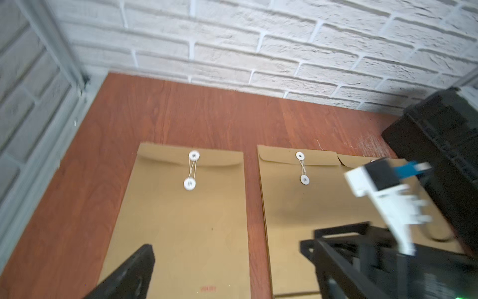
If I wanted my jaws lined up with the white button at 190,183, how far would I slide sideways?
A) left: 95 millimetres
B) right: 95 millimetres

A) left: 95 millimetres

Give the along-axis distance from the fingertip plane to the white button at 190,183.
A) 107 millimetres
B) 228 millimetres
C) 157 millimetres

B) 228 millimetres

